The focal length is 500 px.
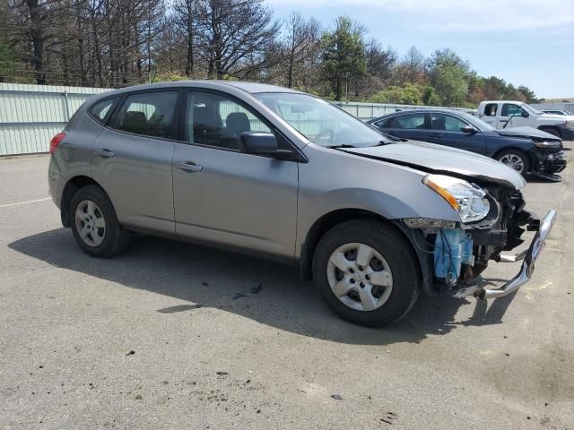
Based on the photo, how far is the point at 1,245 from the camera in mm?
5770

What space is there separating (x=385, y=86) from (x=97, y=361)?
53.0 metres

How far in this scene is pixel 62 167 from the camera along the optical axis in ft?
17.6

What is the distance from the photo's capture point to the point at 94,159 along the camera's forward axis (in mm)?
5066

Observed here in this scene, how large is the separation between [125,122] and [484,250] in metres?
3.58

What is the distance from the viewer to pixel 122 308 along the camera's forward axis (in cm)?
408

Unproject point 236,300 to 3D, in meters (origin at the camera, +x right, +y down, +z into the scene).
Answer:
(-0.43, 0.73, 4.27)

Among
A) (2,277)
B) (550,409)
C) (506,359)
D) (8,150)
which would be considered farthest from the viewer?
(8,150)

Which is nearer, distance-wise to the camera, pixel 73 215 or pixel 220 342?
pixel 220 342

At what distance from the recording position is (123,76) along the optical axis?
2877cm

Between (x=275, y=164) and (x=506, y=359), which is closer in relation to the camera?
(x=506, y=359)

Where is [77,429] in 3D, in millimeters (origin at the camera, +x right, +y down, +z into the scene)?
(-1086, 1113, 2594)

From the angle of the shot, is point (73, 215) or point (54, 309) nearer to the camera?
point (54, 309)

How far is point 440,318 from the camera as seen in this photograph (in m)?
3.98

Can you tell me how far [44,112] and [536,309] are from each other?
16672 mm

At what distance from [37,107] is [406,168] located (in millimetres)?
16052

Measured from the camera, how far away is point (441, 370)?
3215 mm

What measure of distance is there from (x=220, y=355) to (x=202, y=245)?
56.1 inches

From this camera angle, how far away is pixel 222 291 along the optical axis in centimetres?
446

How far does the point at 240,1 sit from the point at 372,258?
114ft

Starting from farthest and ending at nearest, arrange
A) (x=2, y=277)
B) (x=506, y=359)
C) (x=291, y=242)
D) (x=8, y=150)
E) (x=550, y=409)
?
(x=8, y=150) → (x=2, y=277) → (x=291, y=242) → (x=506, y=359) → (x=550, y=409)

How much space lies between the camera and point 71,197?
17.9 feet

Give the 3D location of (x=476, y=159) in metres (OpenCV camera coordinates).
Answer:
(1.62, -0.48, 4.28)
